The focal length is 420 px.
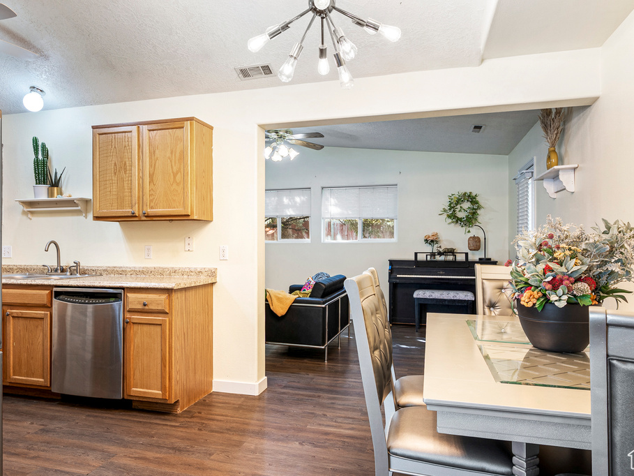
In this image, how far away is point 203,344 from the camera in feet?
10.4

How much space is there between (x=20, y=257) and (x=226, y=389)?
2.37 m

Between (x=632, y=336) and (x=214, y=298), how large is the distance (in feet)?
9.89

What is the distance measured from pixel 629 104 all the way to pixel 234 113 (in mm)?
2545

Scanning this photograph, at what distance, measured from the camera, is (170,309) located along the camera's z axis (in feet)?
9.14

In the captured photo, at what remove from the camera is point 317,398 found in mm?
3110

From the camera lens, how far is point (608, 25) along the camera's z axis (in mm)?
2306

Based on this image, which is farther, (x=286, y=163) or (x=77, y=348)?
(x=286, y=163)

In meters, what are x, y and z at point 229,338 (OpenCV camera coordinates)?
(-0.70, 0.80, 3.29)

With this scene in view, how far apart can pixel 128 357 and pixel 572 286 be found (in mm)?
2687

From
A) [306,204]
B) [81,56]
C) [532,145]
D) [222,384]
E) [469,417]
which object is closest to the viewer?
[469,417]

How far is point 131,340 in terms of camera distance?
286 cm

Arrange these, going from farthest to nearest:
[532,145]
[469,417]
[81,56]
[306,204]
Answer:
[306,204] → [532,145] → [81,56] → [469,417]

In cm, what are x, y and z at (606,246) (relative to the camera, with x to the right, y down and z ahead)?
(97, 3, 143)

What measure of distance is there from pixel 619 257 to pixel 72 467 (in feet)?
8.58

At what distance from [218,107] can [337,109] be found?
0.99 meters

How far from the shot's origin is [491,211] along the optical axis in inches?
250

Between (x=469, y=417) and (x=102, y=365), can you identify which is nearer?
(x=469, y=417)

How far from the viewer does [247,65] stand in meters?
2.87

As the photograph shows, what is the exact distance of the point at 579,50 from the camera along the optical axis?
2.64 metres

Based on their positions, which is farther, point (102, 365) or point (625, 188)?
point (102, 365)

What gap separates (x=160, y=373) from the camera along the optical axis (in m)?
2.79

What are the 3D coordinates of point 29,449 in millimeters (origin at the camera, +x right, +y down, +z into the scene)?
(-1623, 1191, 2285)
